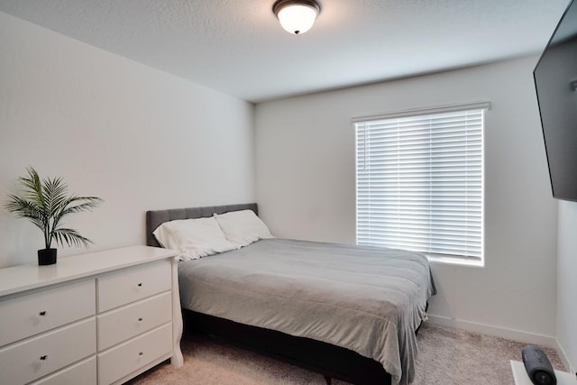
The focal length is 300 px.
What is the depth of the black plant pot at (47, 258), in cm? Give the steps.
Endpoints: (37, 257), (57, 257)
Actual span ≈ 11.6 cm
Apparent span = 57 − 37 = 20 px
Distance from the camera = focal length × actual span / apparent span = 300 × 11.6 / 20 = 174.0 cm
